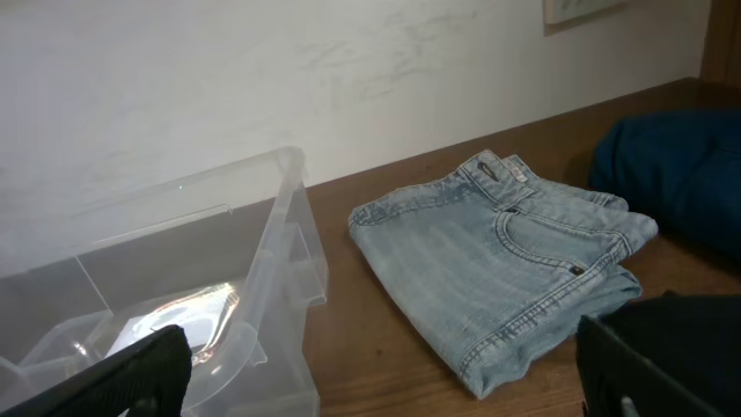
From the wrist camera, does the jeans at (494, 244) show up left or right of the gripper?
Confirmed: right.
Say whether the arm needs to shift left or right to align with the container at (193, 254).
left
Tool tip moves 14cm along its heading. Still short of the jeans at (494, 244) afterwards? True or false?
True.
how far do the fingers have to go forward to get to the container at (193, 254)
Roughly 11.8in ahead of the tips.
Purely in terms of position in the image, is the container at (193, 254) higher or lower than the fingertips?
The container at (193, 254) is higher in the image.
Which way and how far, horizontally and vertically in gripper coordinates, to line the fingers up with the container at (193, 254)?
Move the gripper 8.0in to the left and 6.3in down.
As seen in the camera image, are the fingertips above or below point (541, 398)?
In the camera image, the fingertips are above point (541, 398).
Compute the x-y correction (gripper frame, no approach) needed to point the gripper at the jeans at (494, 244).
To center the jeans at (494, 244) on the tool axis, the gripper moves 4.4in to the right and 3.9in down.
